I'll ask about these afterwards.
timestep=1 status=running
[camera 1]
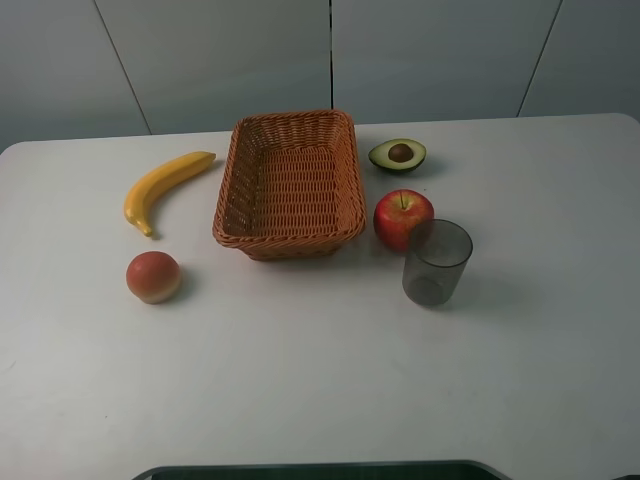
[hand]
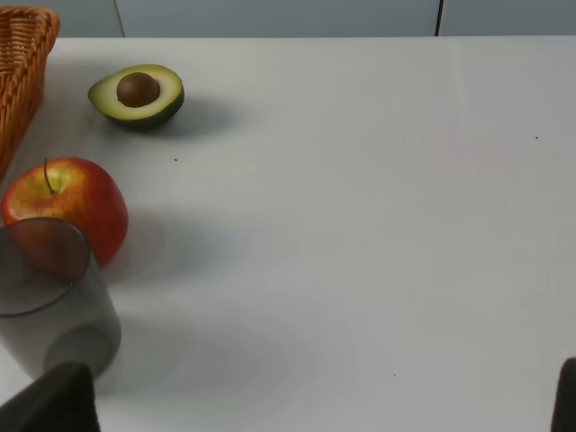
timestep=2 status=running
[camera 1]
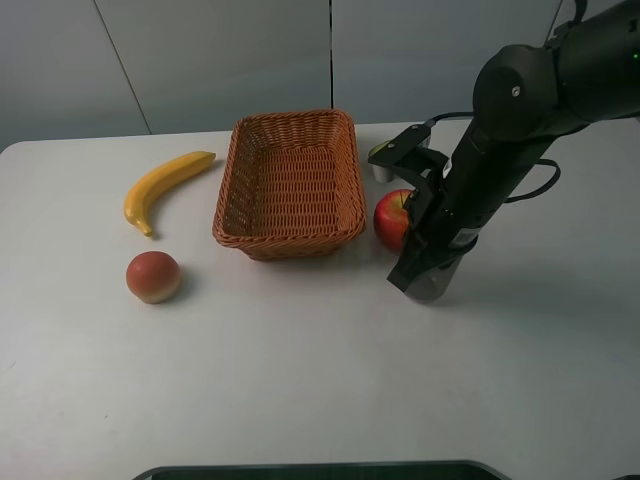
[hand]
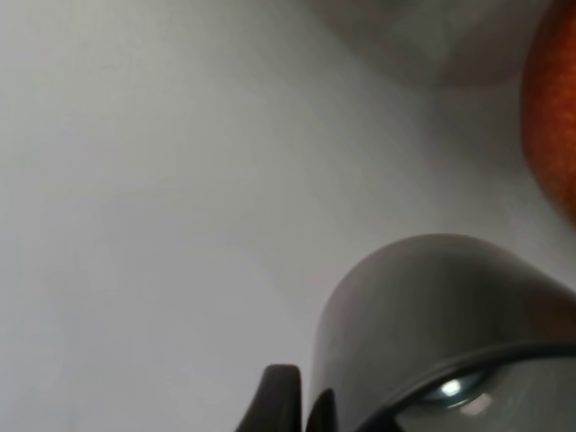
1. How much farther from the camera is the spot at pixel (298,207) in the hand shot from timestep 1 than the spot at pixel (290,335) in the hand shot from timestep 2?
32.0 centimeters
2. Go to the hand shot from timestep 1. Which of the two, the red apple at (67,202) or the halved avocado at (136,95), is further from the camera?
the halved avocado
